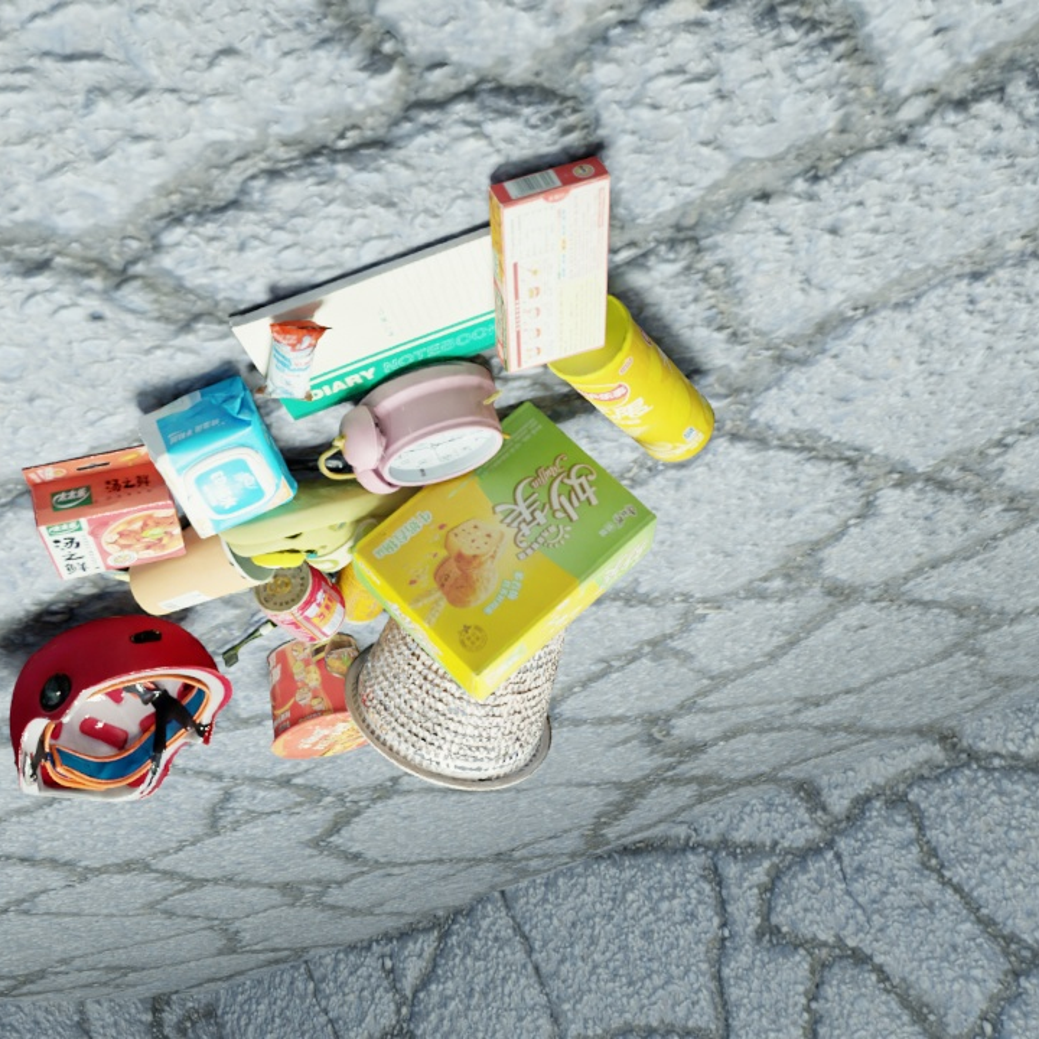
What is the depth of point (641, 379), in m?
1.043
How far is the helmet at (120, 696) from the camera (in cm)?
133.3
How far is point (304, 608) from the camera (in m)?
1.240
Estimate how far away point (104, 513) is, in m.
1.086
